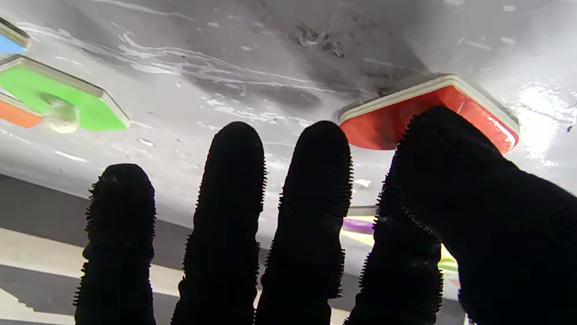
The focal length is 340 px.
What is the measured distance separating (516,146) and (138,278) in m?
0.123

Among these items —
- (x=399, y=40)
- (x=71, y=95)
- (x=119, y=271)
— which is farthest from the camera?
(x=71, y=95)

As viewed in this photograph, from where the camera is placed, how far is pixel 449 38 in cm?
7.1

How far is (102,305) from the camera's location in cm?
9.2

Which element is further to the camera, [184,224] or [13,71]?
[184,224]

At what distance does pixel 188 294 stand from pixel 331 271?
1.68 inches

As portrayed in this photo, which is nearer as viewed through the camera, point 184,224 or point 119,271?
point 119,271

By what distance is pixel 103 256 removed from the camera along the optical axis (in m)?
0.096

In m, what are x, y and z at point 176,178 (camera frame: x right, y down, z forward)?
(-0.079, 0.012, 0.231)

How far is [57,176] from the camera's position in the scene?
12.31 inches

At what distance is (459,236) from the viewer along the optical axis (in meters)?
0.064

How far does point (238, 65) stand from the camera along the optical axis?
9.3cm

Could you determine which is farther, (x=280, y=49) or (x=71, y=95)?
(x=71, y=95)

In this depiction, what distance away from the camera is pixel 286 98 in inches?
4.12

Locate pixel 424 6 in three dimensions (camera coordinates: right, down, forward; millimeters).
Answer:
(25, -29, 65)

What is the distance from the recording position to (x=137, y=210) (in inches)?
3.92

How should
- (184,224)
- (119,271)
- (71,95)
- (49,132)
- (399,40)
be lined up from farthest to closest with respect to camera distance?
(184,224)
(49,132)
(71,95)
(119,271)
(399,40)

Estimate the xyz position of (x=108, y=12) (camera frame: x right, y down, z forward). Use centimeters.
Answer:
(-4.4, -3.7, 8.1)

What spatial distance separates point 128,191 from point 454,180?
0.280 feet

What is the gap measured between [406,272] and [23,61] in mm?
144

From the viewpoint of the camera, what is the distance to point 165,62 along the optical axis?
9.7cm

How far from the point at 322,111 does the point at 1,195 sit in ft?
1.424

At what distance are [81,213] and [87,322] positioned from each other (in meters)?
0.398
